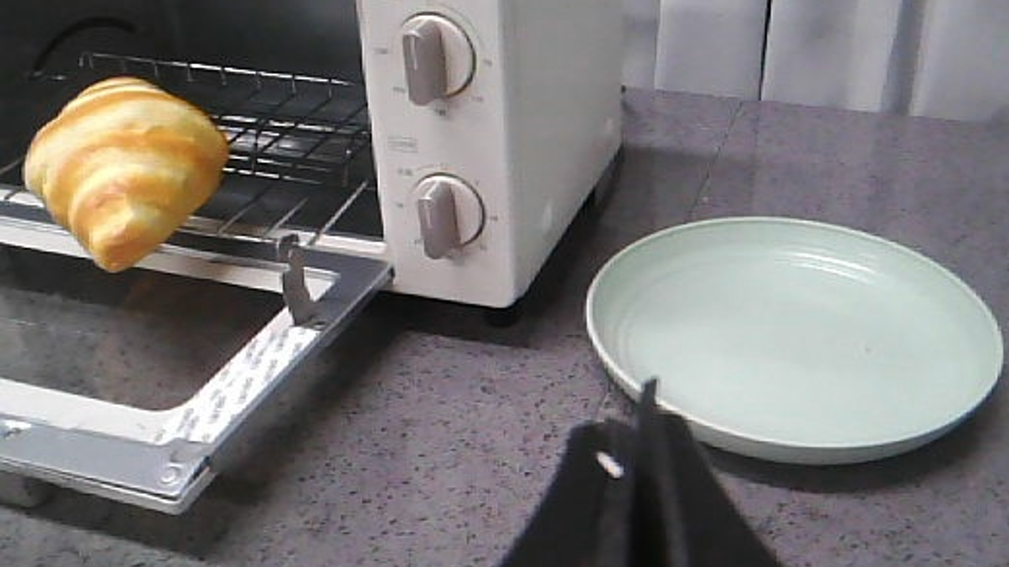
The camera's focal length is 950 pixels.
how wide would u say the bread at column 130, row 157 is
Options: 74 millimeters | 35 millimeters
74 millimeters

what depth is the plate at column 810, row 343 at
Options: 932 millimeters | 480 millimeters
480 millimeters

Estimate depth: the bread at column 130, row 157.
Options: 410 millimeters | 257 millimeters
410 millimeters

